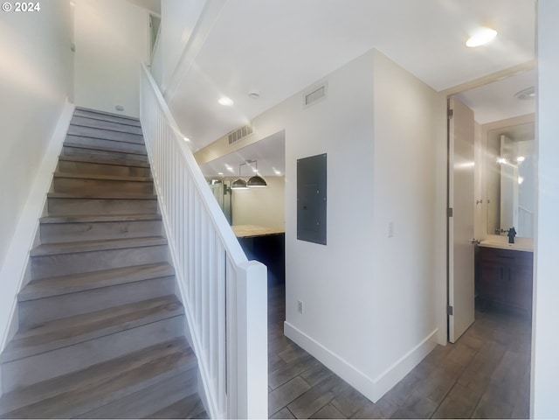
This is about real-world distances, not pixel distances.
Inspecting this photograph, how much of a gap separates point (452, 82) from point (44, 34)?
3575 mm

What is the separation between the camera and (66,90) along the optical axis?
280 cm

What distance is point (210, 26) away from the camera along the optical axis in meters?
1.52

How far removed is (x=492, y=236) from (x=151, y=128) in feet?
15.3

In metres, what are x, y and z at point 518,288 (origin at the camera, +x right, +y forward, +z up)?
(2.87, 2.80, -0.94)

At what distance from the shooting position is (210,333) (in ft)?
3.79

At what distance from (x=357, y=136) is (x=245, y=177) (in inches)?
201

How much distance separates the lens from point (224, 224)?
3.44 feet

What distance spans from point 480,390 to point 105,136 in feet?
14.2

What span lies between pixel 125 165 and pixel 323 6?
226 centimetres

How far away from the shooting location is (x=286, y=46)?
1626mm

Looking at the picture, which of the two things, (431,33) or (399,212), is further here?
(399,212)

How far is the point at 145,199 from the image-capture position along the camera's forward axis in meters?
2.10

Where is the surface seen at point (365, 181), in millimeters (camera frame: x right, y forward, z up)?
(628, 1703, 207)

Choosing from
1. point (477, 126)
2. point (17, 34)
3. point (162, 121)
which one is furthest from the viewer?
point (477, 126)

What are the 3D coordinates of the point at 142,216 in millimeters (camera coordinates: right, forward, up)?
(-1126, 1921, -54)

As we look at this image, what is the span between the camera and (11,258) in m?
1.29

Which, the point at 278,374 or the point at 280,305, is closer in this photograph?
the point at 278,374

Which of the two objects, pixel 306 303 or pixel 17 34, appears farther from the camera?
pixel 306 303

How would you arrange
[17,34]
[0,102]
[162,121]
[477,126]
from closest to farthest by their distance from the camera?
[0,102] → [17,34] → [162,121] → [477,126]

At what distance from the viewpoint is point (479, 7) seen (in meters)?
1.28

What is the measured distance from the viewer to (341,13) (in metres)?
1.33

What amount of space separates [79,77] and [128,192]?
3062 mm
